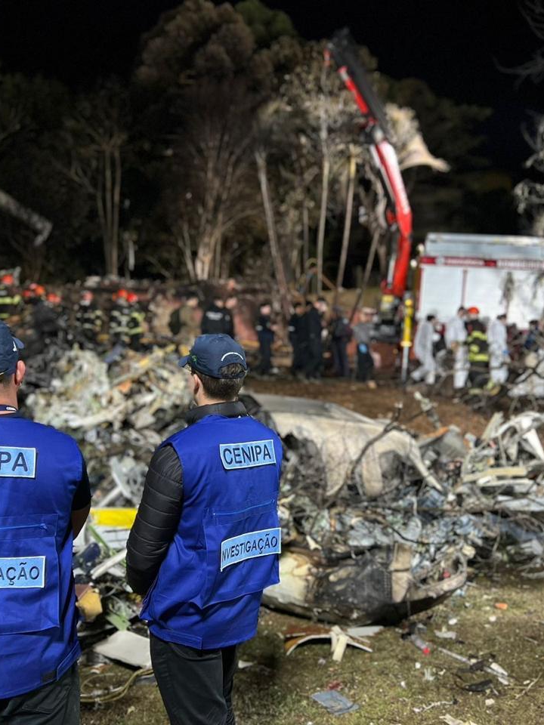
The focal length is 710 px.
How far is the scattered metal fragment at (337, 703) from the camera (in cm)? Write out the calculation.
Edge pixels: (311, 695), (357, 706)
True size ≈ 23.6 cm
Apparent size = sqrt((357 - 311)^2 + (706 - 695)^2) = 47 px
Depth = focal length * true size / apparent size = 710 * 23.6 / 47 = 356.5 cm
